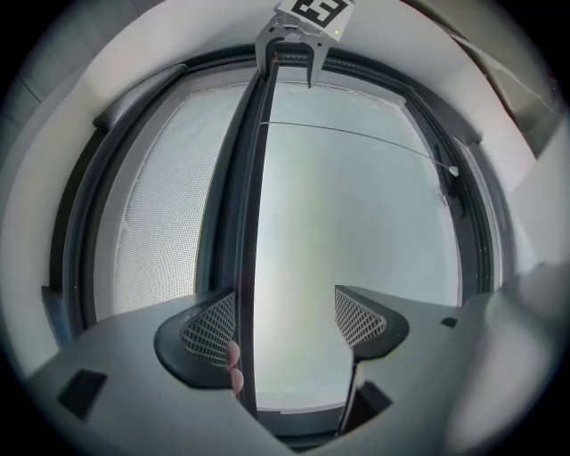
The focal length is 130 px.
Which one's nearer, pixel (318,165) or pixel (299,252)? pixel (299,252)
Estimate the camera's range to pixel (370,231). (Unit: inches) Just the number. 7.1
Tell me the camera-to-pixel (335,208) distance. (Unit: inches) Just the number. 7.4
